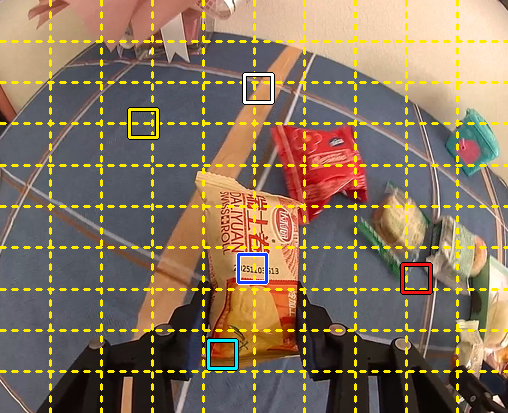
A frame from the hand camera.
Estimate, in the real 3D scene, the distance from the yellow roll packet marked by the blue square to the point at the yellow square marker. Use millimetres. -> around 184 mm
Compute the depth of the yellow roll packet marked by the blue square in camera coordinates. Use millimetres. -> around 91 mm
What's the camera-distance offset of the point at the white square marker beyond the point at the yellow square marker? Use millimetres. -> around 36 mm
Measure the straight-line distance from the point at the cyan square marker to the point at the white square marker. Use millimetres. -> around 246 mm
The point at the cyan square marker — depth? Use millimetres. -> around 79 mm
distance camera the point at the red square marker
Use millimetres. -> around 175 mm
